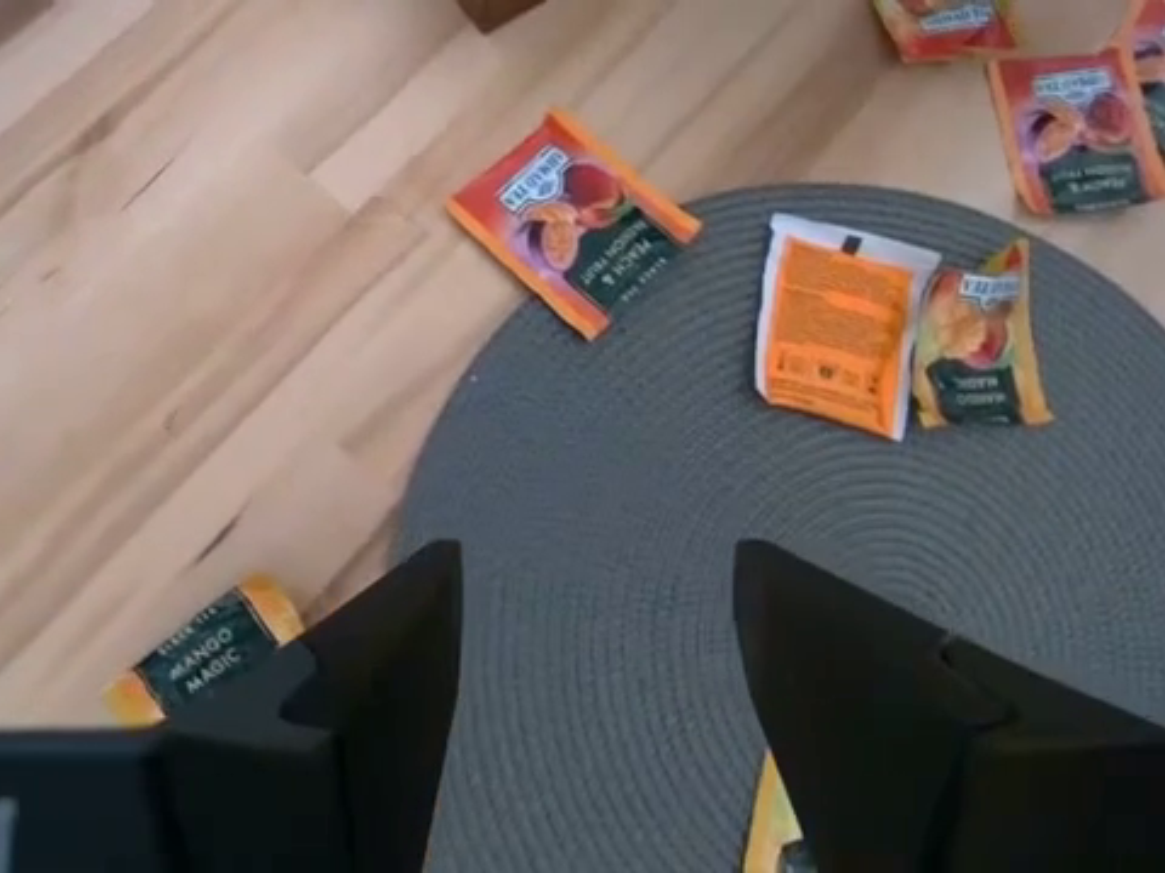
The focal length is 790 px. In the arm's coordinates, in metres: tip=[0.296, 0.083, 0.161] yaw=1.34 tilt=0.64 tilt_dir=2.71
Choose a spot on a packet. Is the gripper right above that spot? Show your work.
Packet: at (209, 653)
Where the gripper would land: (490, 630)
Gap right in the picture: about -0.091 m
Gap up in the picture: about -0.008 m
Picture right, in the arm's axes = (cos(yaw), sin(yaw)) = (cos(1.34), sin(1.34)) = (0.229, 0.973)
Picture up, in the arm's axes = (-sin(yaw), cos(yaw)) = (-0.973, 0.229)
Move = gap right * picture right + gap up * picture up = -0.091 * (0.229, 0.973) + (-0.008) * (-0.973, 0.229) = (-0.013, -0.090) m
Target = tip + move = (0.296, 0.083) + (-0.013, -0.090) = (0.283, -0.007) m
Distance to move = sqrt((-0.013)^2 + (-0.090)^2) = 0.091 m
Lined up (within 0.02 m)? 0.091 >= 0.02, so no
